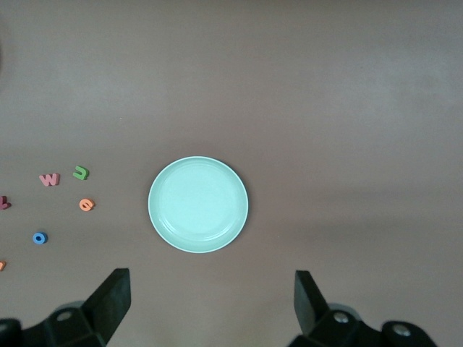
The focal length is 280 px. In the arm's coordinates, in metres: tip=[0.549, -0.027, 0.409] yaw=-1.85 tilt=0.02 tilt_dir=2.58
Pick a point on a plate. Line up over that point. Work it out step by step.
Plate: at (198, 196)
Where the gripper would land: (227, 177)
Offset right in the picture: about -0.059 m
Offset up in the picture: about -0.041 m
Picture right, in the arm's axes = (cos(yaw), sin(yaw)) = (cos(-1.85), sin(-1.85)) = (-0.276, -0.961)
Picture up, in the arm's axes = (-sin(yaw), cos(yaw)) = (0.961, -0.276)
Move = offset right * picture right + offset up * picture up = -0.059 * (-0.276, -0.961) + (-0.041) * (0.961, -0.276) = (-0.023, 0.068) m
Goal = tip + move = (0.549, -0.027) + (-0.023, 0.068) = (0.526, 0.041) m
Length of the move = sqrt((-0.023)^2 + 0.068^2) = 0.072 m
Lined up to begin with (within 0.02 m)? 0.072 >= 0.02, so no
